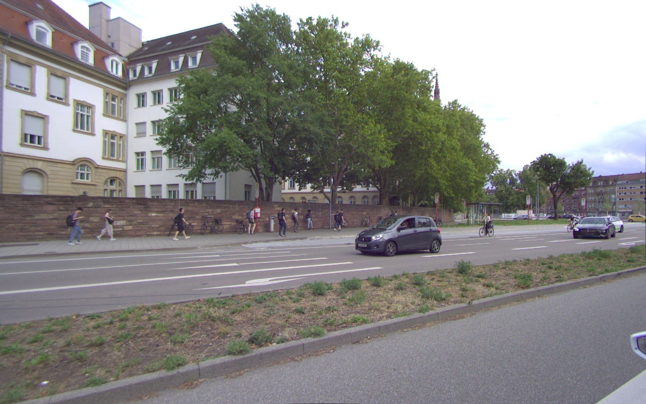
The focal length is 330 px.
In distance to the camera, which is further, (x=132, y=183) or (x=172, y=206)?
(x=132, y=183)

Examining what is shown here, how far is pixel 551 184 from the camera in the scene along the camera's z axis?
54503 millimetres

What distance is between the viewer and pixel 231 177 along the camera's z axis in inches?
1269

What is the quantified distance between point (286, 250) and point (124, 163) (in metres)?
31.4

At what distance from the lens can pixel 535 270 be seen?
754 centimetres

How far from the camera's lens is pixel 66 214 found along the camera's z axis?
15.1 m

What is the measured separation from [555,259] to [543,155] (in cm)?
5576

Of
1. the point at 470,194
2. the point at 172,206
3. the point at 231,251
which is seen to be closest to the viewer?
the point at 231,251

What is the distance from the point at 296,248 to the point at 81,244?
952cm

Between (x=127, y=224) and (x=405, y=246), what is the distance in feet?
52.4

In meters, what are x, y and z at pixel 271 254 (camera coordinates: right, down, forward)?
(-1.93, 1.72, 11.80)

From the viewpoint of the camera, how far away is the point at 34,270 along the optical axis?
8.57 meters

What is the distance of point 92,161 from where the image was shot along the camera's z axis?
33.0 meters

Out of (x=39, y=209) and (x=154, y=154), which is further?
(x=154, y=154)

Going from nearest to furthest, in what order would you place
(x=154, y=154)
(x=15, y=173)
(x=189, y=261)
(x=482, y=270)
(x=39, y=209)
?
(x=482, y=270), (x=189, y=261), (x=39, y=209), (x=15, y=173), (x=154, y=154)

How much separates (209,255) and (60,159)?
91.7 ft

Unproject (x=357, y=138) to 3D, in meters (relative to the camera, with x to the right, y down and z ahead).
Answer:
(2.62, -5.30, 27.52)

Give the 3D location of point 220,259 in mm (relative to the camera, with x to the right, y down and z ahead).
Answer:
(-3324, 1669, 10468)

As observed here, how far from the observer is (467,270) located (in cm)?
738

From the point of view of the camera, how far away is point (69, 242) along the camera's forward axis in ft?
49.8

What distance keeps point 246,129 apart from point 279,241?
8.83 meters

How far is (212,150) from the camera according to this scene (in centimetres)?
2182

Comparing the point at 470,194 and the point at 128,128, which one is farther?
the point at 470,194
